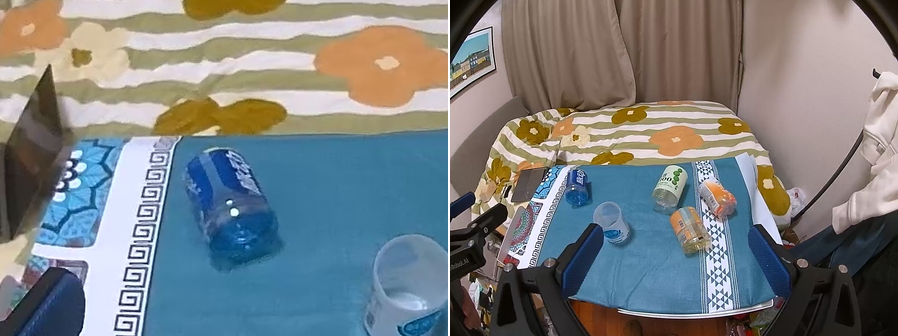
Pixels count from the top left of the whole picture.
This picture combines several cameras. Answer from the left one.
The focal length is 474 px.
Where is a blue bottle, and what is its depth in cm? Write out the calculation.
Location: (230, 193)
Opposite edges: (212, 148), (251, 262)
Span in pixels = √((251 - 212)² + (262 - 148)²) = 120 px
True span ≈ 11.4 cm
Distance = focal length × true span / span in pixels = 474 × 11.4 / 120 = 45.0 cm
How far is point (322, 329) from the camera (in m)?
0.374
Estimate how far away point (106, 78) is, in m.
1.042
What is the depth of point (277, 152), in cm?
54.1
